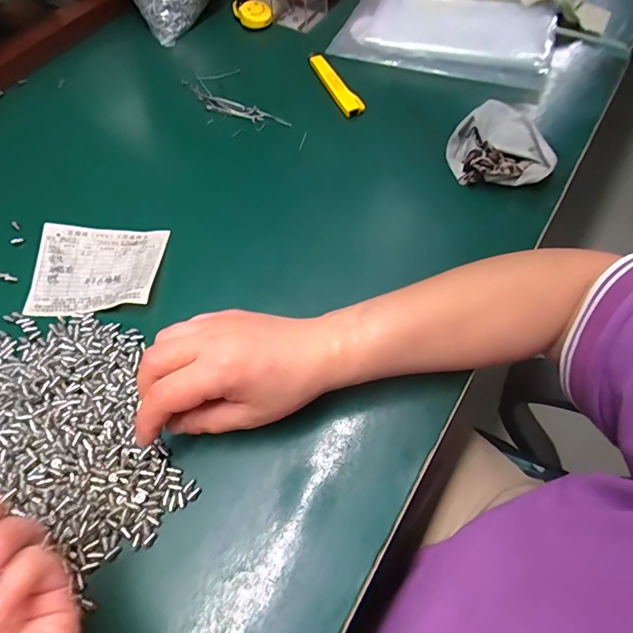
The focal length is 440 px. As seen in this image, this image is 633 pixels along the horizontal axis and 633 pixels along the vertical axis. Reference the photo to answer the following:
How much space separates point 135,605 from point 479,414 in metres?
0.482

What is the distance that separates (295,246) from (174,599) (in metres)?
0.645

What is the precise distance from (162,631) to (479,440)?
1.287 ft

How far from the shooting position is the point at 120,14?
2.022 ft

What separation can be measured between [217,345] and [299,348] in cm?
5.2

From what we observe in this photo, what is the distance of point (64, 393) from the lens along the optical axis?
0.323 m

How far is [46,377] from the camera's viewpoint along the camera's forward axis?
326mm

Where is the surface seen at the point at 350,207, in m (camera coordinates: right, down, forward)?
(0.057, -0.179, 0.728)

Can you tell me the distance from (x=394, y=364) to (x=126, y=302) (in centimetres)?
22.2

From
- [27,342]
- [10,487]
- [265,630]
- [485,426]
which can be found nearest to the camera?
[265,630]

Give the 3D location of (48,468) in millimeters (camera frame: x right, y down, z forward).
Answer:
(-176, 100, 293)

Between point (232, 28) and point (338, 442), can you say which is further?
point (232, 28)

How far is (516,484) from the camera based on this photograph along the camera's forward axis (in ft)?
1.605

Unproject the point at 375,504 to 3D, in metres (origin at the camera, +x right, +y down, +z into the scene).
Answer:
(0.039, 0.122, 0.288)

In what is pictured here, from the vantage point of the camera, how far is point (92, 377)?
33.4 cm

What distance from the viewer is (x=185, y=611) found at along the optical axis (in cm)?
26.3

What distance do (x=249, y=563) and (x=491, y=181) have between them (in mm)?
381

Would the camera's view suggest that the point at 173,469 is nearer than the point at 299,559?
No

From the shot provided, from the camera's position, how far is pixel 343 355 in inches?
11.26

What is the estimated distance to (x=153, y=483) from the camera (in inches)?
11.67

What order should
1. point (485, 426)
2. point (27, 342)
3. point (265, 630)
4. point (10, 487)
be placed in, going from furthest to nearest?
point (485, 426) → point (27, 342) → point (10, 487) → point (265, 630)

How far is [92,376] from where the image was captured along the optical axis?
0.334m
